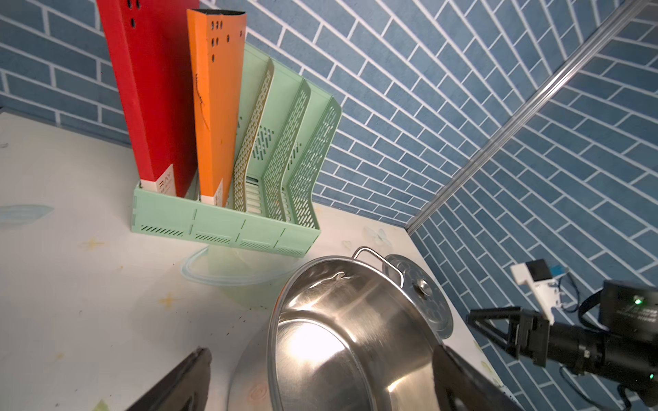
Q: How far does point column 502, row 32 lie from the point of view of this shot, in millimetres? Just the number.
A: 564
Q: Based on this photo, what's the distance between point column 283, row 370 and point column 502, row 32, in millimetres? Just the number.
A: 847
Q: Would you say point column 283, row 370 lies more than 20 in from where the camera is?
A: no
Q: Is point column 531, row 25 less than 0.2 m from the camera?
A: no
